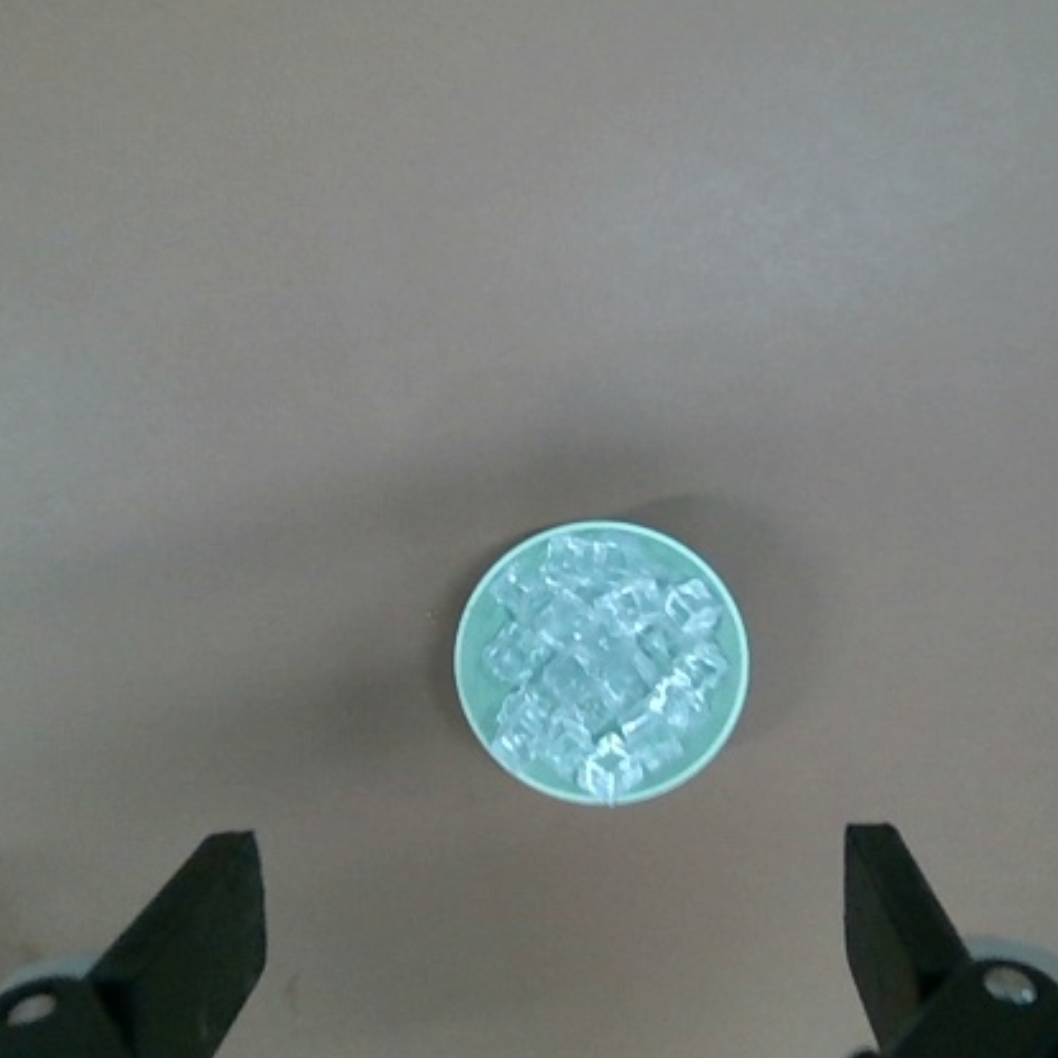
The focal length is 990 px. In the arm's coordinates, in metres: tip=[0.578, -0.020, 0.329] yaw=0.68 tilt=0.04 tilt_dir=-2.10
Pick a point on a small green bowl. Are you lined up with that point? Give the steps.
Small green bowl: at (480, 692)
Where the gripper would land: (614, 533)
Gap right in the picture ≈ -0.064 m
Gap up in the picture ≈ -0.074 m
Picture right, in the arm's axes = (cos(yaw), sin(yaw)) = (cos(0.68), sin(0.68)) = (0.778, 0.629)
Picture up, in the arm's axes = (-sin(yaw), cos(yaw)) = (-0.629, 0.778)
Move = gap right * picture right + gap up * picture up = -0.064 * (0.778, 0.629) + (-0.074) * (-0.629, 0.778) = (-0.003, -0.098) m
New position = tip + move = (0.578, -0.020) + (-0.003, -0.098) = (0.575, -0.118) m
Distance to move = sqrt((-0.003)^2 + (-0.098)^2) = 0.098 m
Lined up (within 0.02 m)? 0.098 >= 0.02, so no
